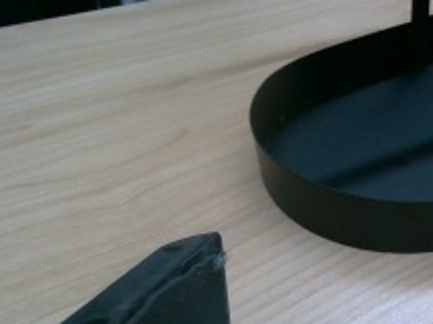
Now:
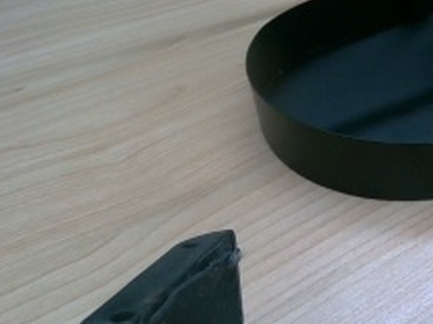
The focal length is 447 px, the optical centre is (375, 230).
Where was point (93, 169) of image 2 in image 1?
[95, 210]
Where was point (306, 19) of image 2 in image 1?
[309, 70]
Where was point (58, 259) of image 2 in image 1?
[57, 302]
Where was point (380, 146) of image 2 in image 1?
[376, 203]
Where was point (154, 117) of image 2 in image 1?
[158, 160]
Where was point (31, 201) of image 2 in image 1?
[33, 241]
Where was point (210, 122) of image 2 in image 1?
[212, 166]
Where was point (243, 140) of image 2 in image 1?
[243, 186]
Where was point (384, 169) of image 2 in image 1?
[379, 223]
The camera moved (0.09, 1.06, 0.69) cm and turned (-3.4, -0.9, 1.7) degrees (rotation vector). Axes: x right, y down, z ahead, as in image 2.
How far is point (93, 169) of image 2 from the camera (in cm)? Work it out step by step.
Same point in image 1: (95, 210)
Lens distortion: small
Without the rotation = (95, 210) rotated by (3.4, 0.9, -1.7) degrees = (103, 192)
Shift in y = 192 - 169 = 23 px
Pixels from centre = 192 - 230 = -38 px
Depth = (focal length × move down - pixels from centre × move ahead) / shift = (447 × 1.06 - (-38) × 0.69) / 23 = (473.82 - (-26.22)) / 23 = 500.04 / 23 = 21.7 cm
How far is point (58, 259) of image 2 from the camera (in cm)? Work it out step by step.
Same point in image 1: (57, 302)
Lens distortion: too large to triangulate
Depth ≈ 17.5 cm
